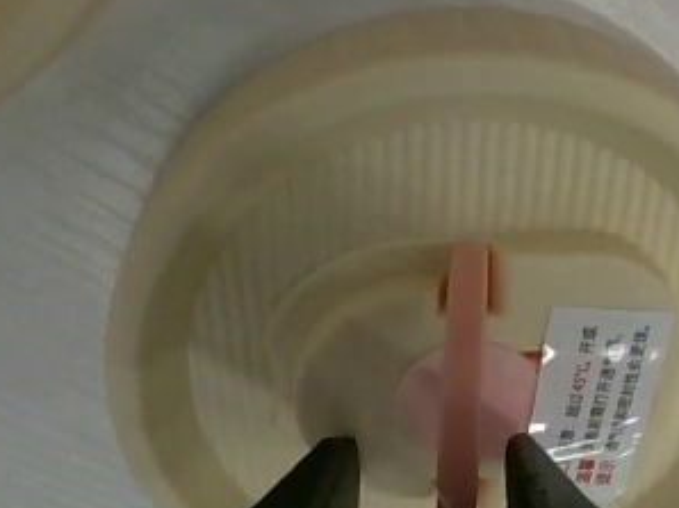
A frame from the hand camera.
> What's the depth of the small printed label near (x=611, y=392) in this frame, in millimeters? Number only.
141
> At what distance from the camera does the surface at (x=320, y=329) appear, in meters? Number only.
0.140
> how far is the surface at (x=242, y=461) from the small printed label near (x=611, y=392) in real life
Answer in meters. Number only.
0.065
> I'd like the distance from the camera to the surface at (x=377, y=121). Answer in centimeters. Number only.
12.5
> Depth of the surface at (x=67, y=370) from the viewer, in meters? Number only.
0.162
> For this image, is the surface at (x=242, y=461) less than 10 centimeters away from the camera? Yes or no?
No.
